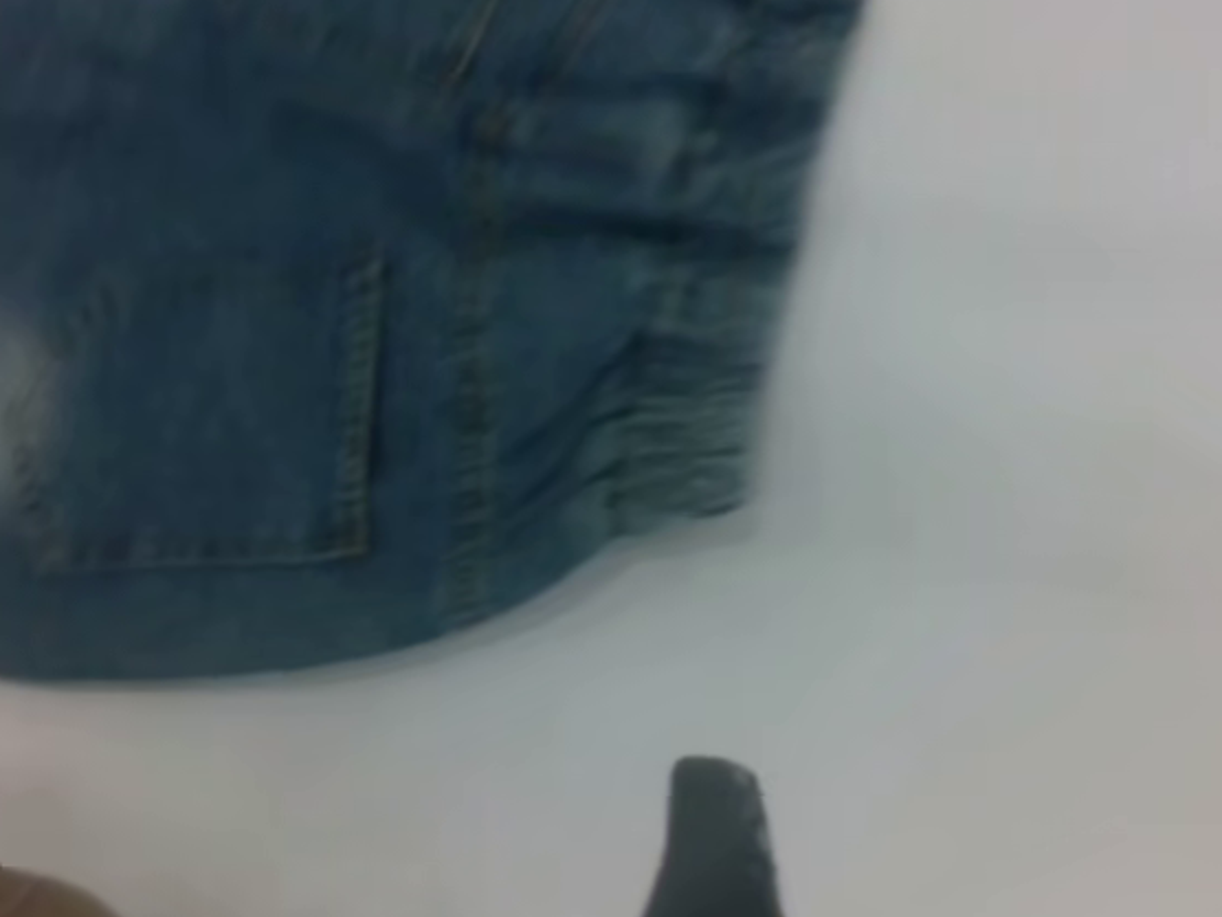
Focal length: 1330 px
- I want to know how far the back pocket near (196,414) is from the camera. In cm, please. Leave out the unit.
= 45.8
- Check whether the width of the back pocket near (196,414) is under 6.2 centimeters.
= no
